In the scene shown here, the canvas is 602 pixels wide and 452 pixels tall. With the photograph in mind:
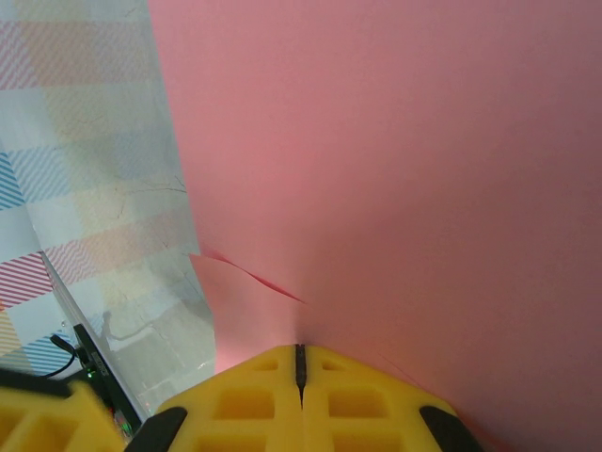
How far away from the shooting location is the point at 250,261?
0.099 m

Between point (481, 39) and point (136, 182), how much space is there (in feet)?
0.446

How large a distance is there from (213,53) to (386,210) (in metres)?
0.054

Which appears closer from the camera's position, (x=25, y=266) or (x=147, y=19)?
(x=147, y=19)

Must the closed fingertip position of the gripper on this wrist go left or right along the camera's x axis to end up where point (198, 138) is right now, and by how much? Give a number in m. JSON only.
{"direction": "left", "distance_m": 0.027}

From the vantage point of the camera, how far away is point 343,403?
0.233 feet

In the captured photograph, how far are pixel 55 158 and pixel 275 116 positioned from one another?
0.254 m

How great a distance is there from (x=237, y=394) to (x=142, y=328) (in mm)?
182

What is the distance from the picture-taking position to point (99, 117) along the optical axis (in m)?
0.158

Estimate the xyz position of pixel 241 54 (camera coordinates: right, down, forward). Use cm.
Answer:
(-1.1, -3.6, 7.6)

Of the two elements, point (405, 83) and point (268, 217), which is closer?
point (405, 83)

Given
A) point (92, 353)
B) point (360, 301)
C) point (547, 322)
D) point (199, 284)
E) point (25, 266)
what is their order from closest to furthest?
point (547, 322), point (360, 301), point (199, 284), point (92, 353), point (25, 266)

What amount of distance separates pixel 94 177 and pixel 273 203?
0.153 metres

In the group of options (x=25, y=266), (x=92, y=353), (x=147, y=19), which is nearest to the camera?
(x=147, y=19)

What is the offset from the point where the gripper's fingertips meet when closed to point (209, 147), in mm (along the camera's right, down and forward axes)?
(-24, -56, 3)

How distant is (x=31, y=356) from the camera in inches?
25.88

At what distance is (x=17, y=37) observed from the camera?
223 mm

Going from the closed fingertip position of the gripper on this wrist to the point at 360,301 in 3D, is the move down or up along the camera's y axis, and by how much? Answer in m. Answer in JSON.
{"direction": "up", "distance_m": 0.020}

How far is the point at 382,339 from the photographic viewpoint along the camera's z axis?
0.238 feet

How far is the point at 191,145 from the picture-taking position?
102 millimetres

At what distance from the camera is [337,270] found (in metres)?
0.075

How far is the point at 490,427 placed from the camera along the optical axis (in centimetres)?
6.0

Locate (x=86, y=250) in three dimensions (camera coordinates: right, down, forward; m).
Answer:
(-0.164, 0.018, 0.286)

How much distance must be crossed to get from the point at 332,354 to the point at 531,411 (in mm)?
40

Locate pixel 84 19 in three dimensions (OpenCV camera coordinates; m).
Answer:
(-0.078, -0.077, 0.135)

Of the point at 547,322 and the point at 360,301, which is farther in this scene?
the point at 360,301

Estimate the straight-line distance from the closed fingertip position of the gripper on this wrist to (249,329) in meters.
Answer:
0.025
